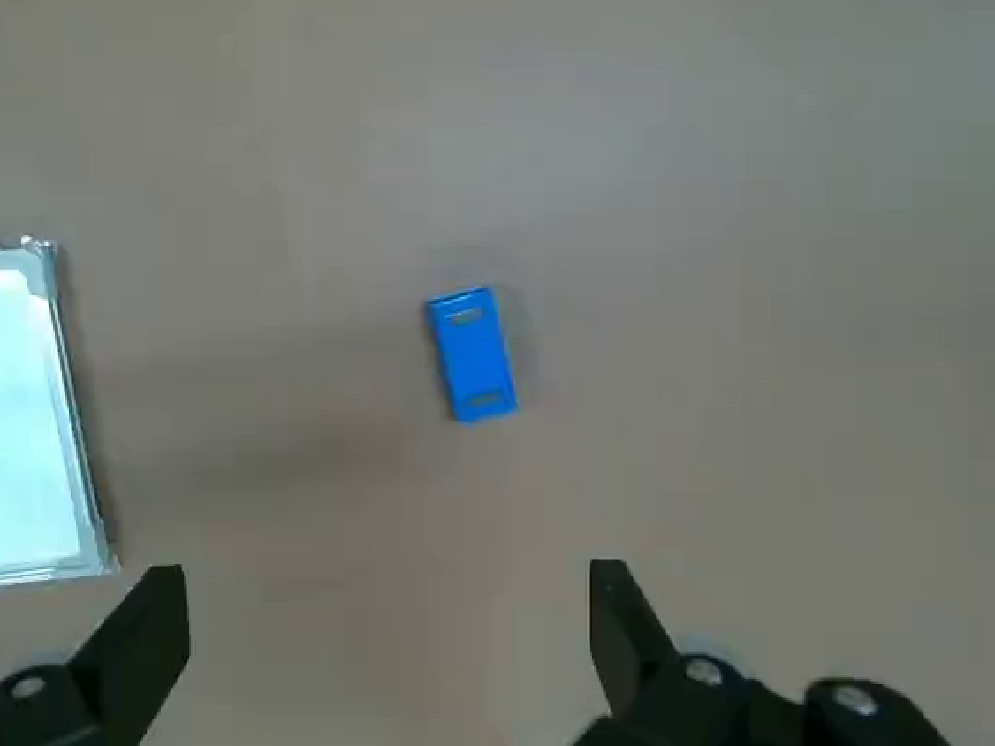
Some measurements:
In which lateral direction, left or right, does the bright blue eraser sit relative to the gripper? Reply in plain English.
For alignment with the bright blue eraser, the direction of travel is right.

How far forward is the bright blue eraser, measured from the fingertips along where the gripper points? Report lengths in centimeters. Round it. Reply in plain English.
Measured along the approach axis, the fingertips are short of the bright blue eraser by 42 centimetres.

